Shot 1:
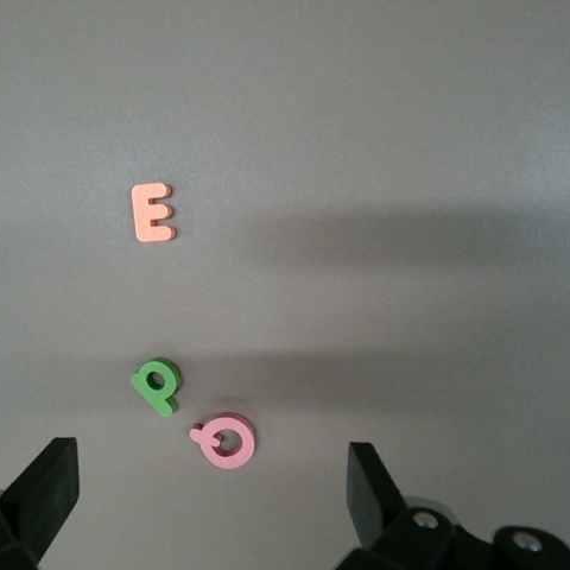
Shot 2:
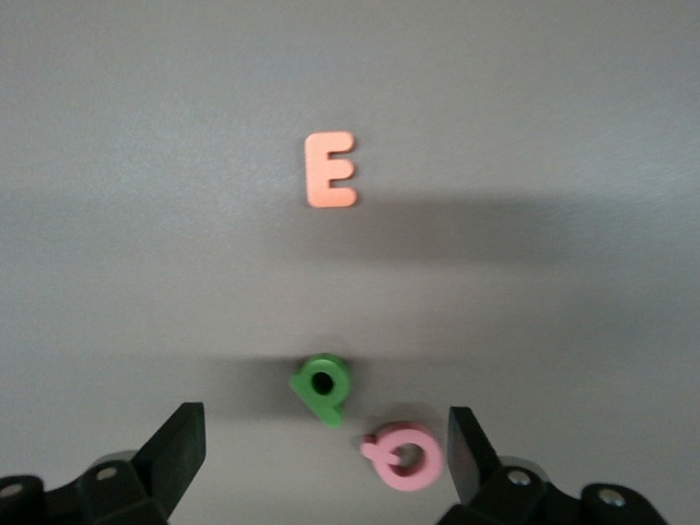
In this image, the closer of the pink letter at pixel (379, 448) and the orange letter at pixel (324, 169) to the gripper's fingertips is the pink letter.
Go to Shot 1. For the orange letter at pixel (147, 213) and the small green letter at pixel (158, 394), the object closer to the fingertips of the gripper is the small green letter.
